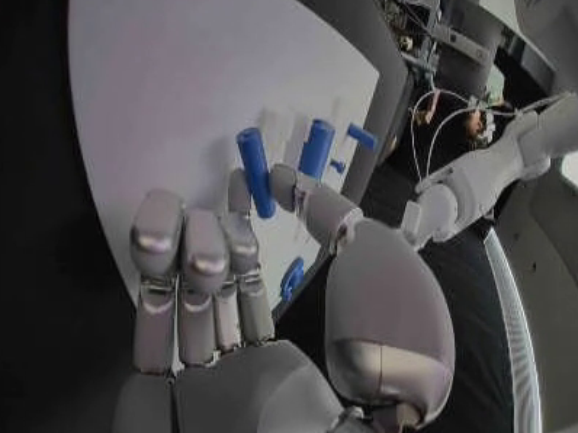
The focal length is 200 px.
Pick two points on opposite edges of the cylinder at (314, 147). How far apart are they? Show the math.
True size ≈ 2.4 cm
Edges: (303, 145), (330, 152)
Size in pixels = √((330 - 303)² + (152 - 145)²) = 28 px
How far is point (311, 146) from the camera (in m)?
0.157
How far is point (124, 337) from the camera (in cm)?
12.0
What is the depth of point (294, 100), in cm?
14.7
